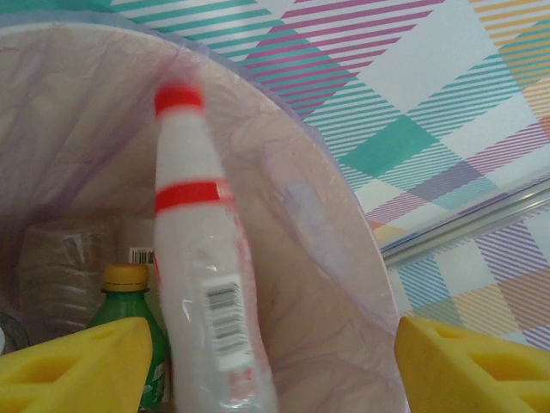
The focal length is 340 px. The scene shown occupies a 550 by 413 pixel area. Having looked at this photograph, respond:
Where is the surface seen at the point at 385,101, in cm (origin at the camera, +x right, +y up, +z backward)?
(10.7, 9.8, -31.1)

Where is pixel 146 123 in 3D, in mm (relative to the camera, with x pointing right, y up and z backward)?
(-85, 58, -231)

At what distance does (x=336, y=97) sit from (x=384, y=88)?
44mm

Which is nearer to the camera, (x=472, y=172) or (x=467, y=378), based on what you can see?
(x=467, y=378)

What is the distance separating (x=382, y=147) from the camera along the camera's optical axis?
381mm

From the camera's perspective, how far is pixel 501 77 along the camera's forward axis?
313 mm

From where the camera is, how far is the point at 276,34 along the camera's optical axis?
0.743 ft

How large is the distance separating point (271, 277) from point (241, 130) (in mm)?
130

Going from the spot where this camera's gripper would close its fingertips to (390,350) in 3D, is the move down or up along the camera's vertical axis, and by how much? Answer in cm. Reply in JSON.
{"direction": "down", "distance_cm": 5.5}

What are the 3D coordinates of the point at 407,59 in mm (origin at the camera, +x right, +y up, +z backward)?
(111, 119, -270)

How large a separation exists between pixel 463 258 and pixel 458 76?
492mm

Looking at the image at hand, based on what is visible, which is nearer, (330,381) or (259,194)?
(330,381)

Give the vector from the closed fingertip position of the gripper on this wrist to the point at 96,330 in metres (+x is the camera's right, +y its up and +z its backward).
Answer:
(-0.042, 0.006, 0.013)

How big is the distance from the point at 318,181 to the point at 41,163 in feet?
0.61

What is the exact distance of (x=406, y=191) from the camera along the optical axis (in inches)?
19.80

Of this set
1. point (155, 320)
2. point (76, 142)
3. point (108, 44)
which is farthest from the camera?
point (155, 320)

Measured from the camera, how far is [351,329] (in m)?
0.24

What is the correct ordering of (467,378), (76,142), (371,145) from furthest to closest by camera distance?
1. (371,145)
2. (76,142)
3. (467,378)

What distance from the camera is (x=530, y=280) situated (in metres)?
0.59

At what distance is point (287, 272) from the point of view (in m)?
0.29

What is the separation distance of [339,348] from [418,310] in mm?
572

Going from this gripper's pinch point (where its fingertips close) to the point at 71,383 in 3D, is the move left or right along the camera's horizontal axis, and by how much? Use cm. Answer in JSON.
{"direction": "left", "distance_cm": 3.6}

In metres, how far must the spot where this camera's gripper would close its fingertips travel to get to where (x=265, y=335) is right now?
0.22

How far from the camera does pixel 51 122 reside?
0.18 meters

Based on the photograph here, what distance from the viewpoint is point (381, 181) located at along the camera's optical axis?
45.5 centimetres

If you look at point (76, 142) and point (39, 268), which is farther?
point (39, 268)

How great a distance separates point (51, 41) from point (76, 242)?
16.4cm
